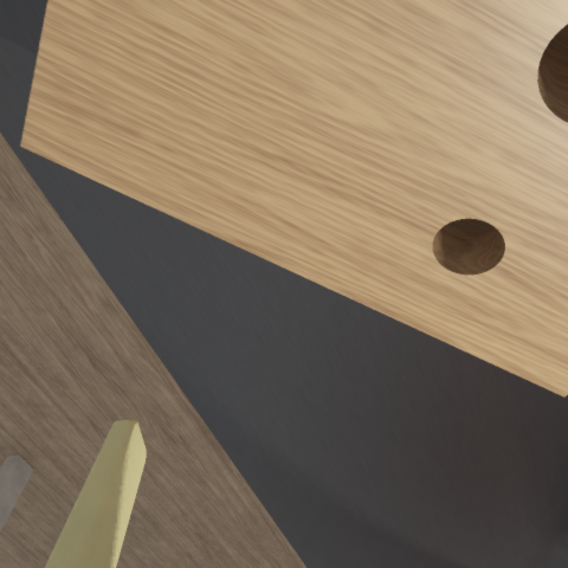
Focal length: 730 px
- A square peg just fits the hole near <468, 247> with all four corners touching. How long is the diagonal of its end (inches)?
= 1
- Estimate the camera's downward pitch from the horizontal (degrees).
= 46
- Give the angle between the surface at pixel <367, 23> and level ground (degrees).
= 0
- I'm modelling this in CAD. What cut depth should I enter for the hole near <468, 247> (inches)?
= 1
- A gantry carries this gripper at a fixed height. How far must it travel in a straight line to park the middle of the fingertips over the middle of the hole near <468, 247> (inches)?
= 2
